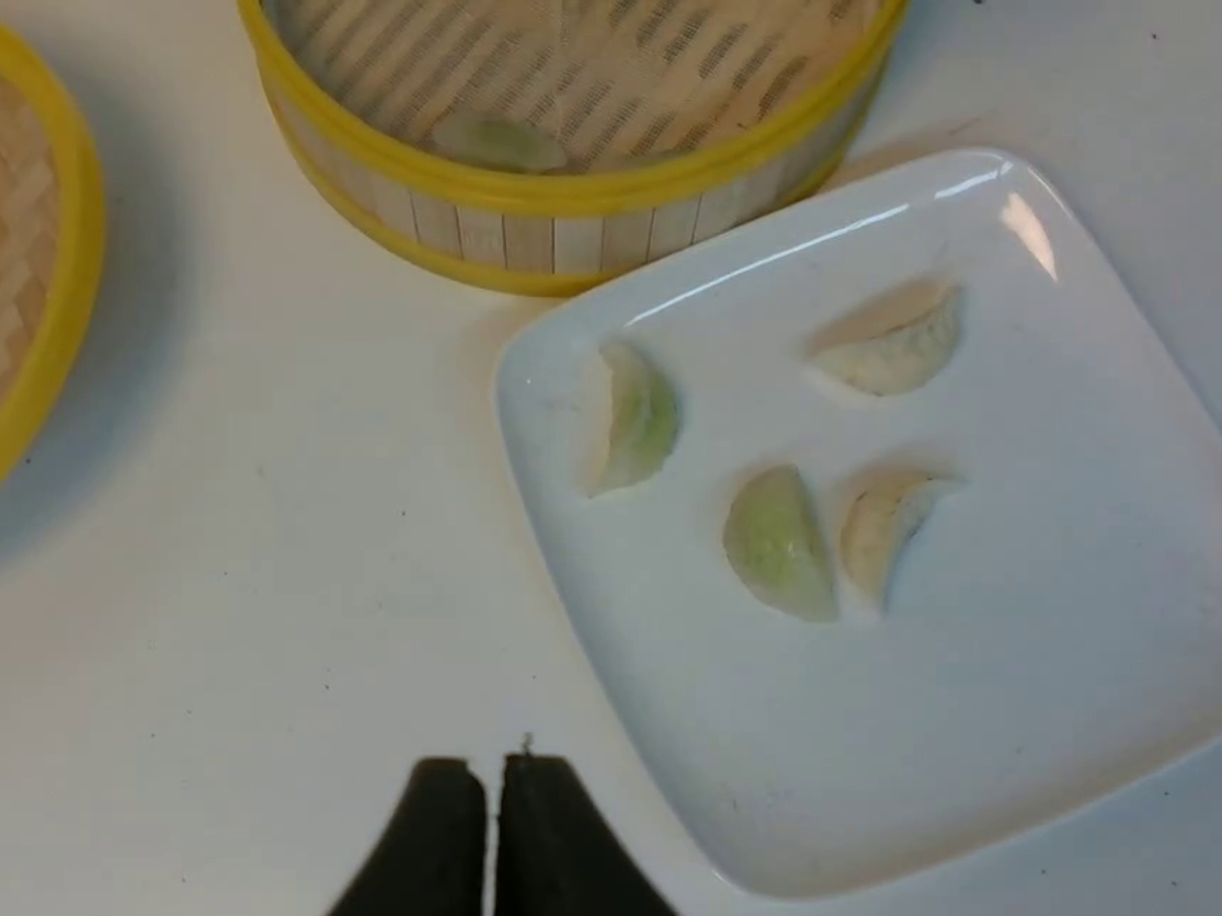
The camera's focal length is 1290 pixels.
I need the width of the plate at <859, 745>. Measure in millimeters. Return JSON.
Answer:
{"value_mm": 237}
